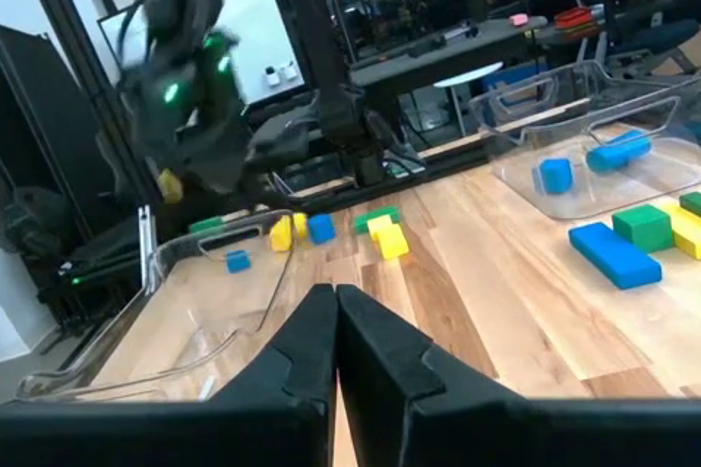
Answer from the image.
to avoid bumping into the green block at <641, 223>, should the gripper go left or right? left
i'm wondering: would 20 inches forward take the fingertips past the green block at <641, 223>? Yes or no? Yes
